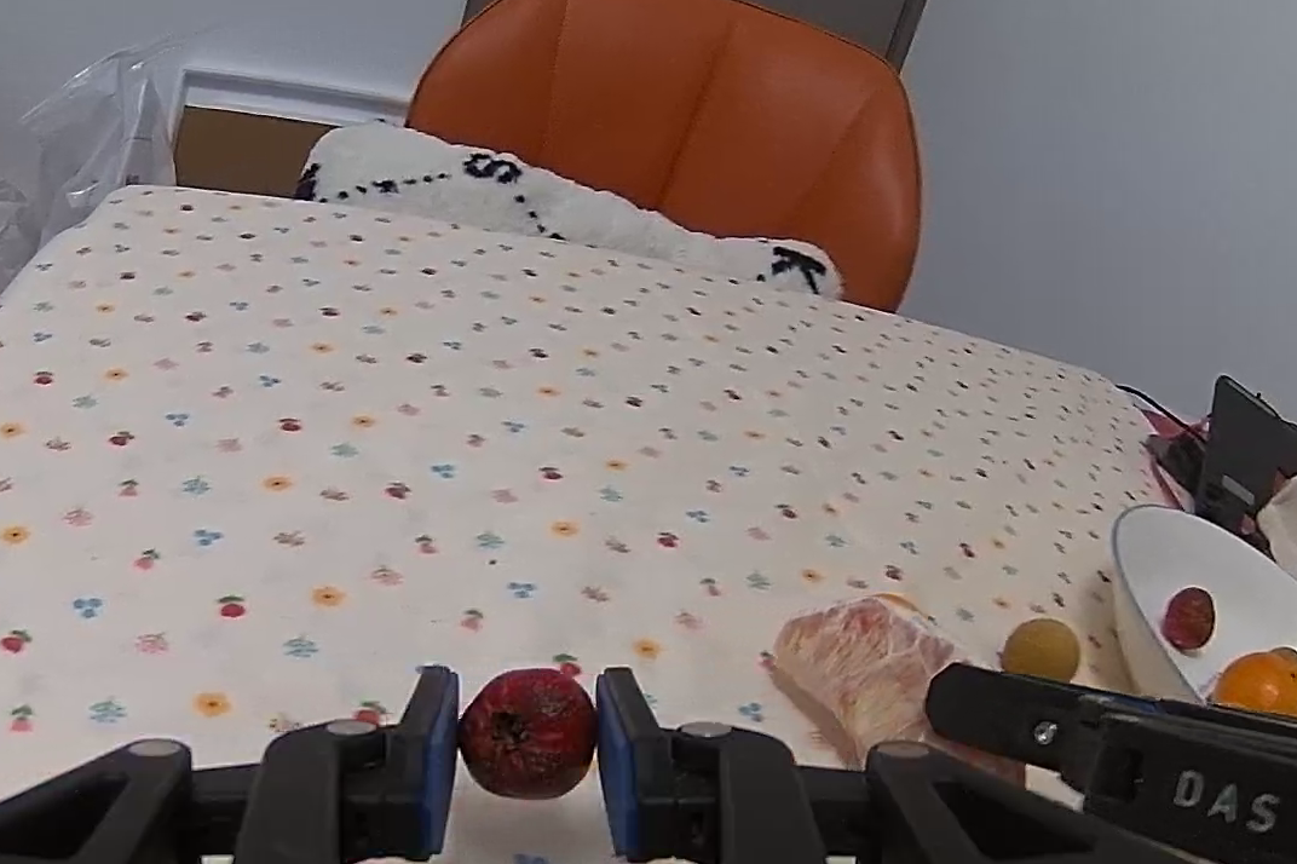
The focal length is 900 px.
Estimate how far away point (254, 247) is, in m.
0.40
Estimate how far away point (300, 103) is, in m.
1.51
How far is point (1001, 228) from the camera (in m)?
1.35
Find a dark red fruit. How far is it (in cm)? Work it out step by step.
Pixel: (530, 724)
Edge pixels: (527, 669), (527, 799)
Span in pixels = 799 - 669 = 130 px
Actual span: about 2.1 cm
Distance = focal length * actual span / span in pixels = 900 * 2.1 / 130 = 14.5 cm
